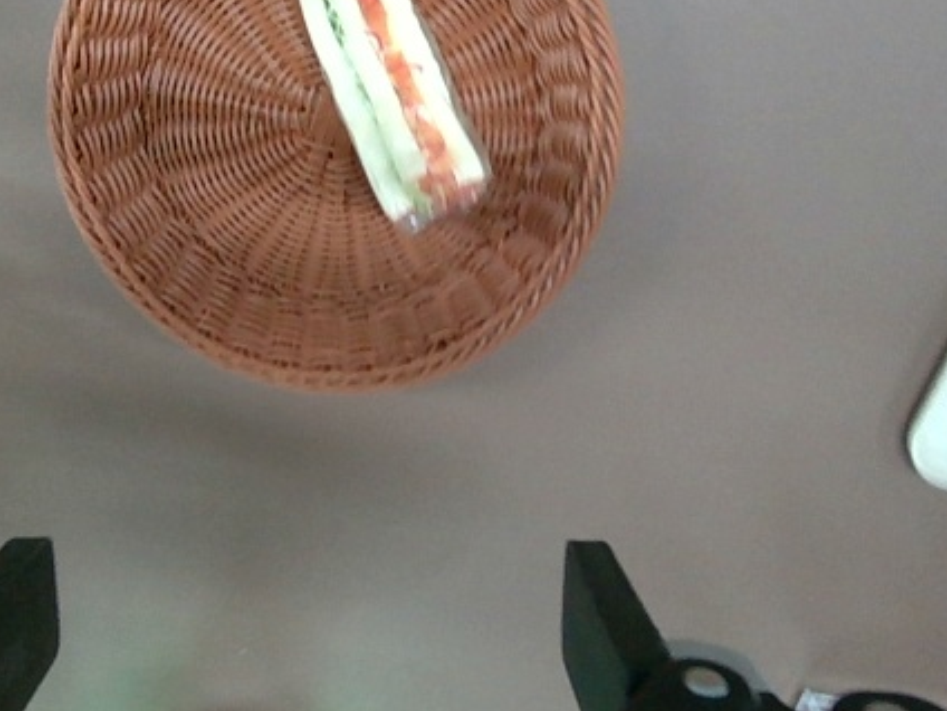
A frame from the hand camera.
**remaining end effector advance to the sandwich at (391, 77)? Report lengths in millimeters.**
Close to 249 mm.

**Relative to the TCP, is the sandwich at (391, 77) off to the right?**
Yep.

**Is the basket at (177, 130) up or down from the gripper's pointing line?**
You'd move up.

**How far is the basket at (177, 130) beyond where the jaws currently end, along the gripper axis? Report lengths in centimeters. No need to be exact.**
Roughly 34 cm ahead of the tips.

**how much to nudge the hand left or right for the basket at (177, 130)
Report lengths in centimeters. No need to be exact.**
10 cm to the left, roughly.

